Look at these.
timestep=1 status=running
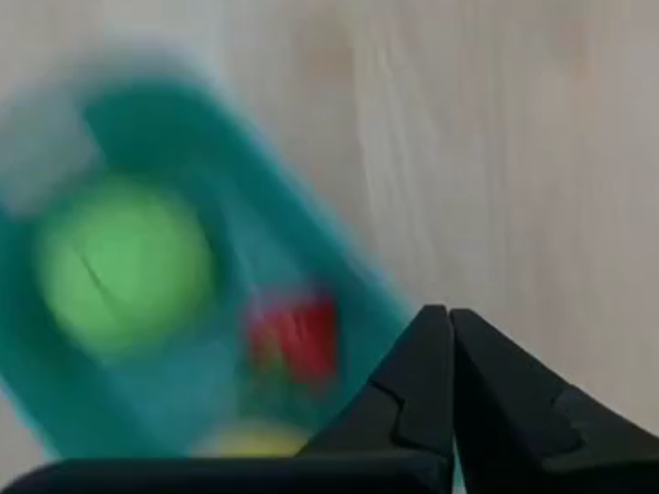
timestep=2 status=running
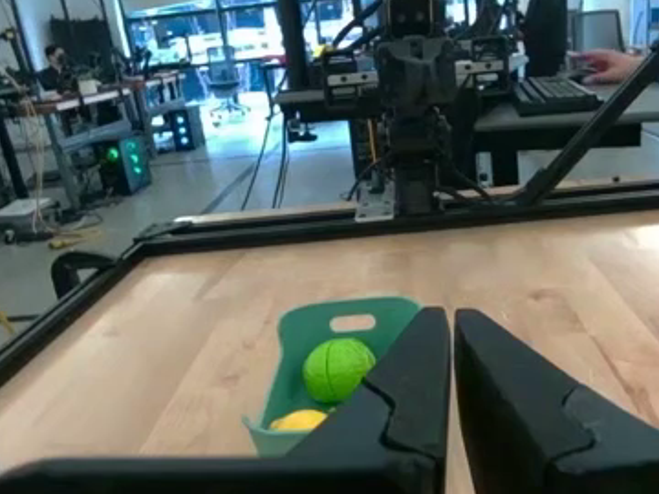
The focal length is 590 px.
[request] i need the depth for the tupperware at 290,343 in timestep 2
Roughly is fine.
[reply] Approximately 17 in
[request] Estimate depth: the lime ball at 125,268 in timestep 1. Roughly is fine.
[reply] Approximately 8 in
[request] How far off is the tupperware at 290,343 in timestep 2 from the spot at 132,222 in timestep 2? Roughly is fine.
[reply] Approximately 137 in
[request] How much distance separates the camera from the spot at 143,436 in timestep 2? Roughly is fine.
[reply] Approximately 17 in
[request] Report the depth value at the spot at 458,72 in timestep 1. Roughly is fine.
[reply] Approximately 9 in
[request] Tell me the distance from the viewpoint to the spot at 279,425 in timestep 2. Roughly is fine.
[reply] Approximately 13 in
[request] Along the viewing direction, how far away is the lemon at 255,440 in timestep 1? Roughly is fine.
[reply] Approximately 8 in
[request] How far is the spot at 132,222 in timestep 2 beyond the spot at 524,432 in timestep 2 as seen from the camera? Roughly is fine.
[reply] Approximately 143 in
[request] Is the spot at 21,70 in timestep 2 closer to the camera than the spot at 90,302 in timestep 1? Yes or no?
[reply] No
